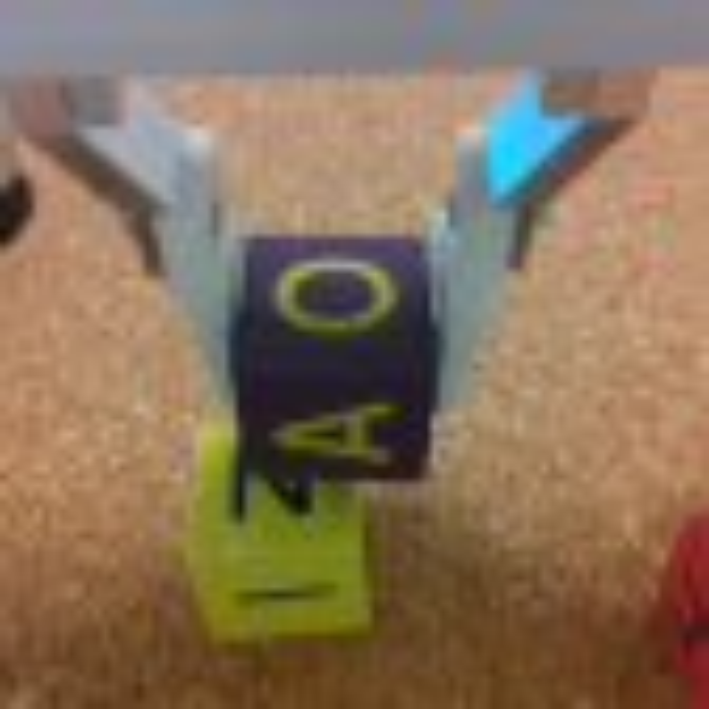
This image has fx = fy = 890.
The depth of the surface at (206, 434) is 192 mm.
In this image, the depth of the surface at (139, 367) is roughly 254 mm.
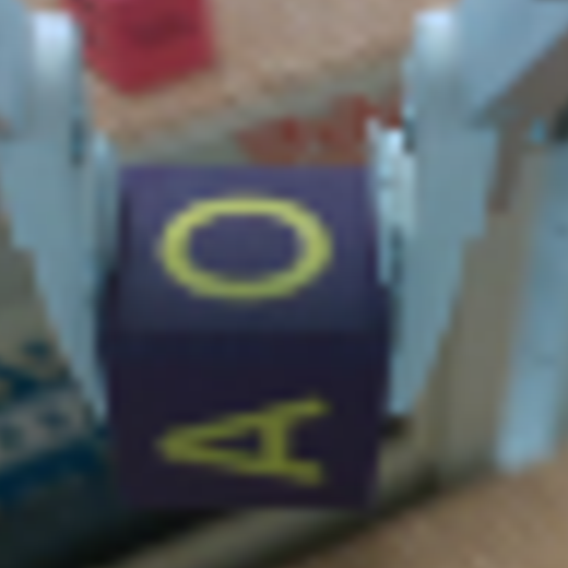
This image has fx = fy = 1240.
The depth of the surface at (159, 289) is 166 mm.
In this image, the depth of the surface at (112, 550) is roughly 346 mm.
